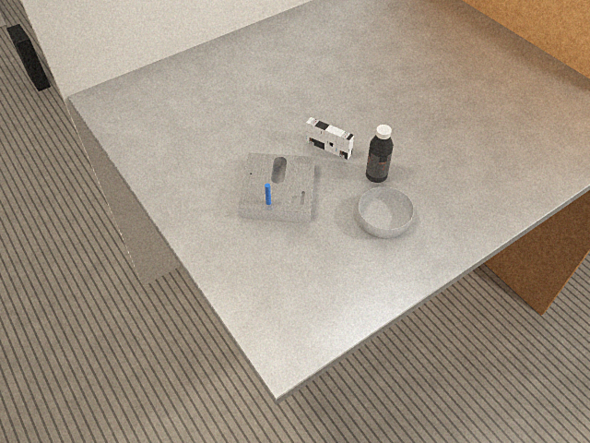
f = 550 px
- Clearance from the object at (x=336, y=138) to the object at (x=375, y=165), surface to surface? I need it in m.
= 0.053
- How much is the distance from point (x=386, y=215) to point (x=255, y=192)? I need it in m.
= 0.281
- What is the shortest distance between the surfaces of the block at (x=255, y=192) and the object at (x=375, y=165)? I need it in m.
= 0.115
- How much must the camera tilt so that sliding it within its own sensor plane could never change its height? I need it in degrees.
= 38
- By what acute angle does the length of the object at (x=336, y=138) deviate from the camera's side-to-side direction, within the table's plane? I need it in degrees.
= 32
